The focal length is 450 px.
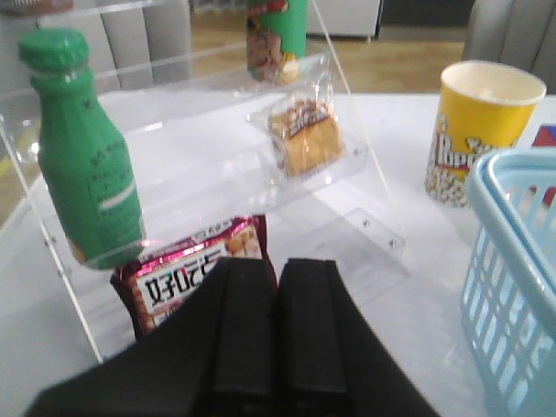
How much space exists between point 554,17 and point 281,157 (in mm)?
1455

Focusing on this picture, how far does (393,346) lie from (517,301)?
0.489ft

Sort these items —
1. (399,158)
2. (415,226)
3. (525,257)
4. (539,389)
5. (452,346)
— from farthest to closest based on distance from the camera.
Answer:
(399,158) → (415,226) → (452,346) → (539,389) → (525,257)

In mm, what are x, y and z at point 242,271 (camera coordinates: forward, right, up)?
(108, -9, -15)

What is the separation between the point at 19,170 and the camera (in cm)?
35.6

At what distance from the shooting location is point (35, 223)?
0.604 metres

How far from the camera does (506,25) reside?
4.937ft

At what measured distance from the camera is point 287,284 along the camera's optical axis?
0.102 metres

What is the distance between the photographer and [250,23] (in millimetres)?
466

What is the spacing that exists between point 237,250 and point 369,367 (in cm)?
33.8

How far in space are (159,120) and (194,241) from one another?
119 mm

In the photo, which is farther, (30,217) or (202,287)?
(30,217)

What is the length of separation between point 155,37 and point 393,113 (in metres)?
1.048

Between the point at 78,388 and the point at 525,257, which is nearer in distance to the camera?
the point at 78,388

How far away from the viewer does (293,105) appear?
18.71 inches

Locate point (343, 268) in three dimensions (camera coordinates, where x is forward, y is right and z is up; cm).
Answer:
(54.6, 7.8, -7.3)

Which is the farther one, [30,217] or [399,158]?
[399,158]

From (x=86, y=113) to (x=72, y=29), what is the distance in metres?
0.057

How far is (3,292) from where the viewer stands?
51.4 centimetres

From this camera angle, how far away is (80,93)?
31.2cm

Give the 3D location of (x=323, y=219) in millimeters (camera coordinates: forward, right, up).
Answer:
(617, 63, -15)

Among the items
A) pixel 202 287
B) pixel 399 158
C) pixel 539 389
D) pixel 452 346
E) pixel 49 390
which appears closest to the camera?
pixel 49 390

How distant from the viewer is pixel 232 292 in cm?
9.8
